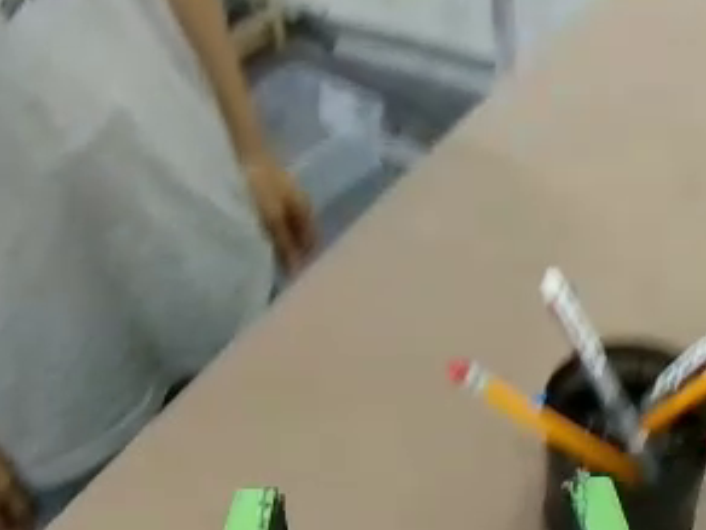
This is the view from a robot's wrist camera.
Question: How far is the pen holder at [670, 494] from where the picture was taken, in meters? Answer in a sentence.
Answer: From where the picture was taken, the pen holder at [670, 494] is about 0.355m away.

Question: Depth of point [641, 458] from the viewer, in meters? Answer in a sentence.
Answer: The estimated depth of point [641, 458] from the camera is 0.353m.

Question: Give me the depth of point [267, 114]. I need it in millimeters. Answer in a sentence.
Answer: Looking through the camera, point [267, 114] is about 2220mm away.

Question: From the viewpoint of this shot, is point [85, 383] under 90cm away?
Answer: yep

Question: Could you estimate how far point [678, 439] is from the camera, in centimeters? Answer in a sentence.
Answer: Point [678, 439] lies at roughly 36.6cm from the camera.

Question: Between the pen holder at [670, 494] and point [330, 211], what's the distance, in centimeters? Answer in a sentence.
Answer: The direct distance between the pen holder at [670, 494] and point [330, 211] works out to 179.0cm.

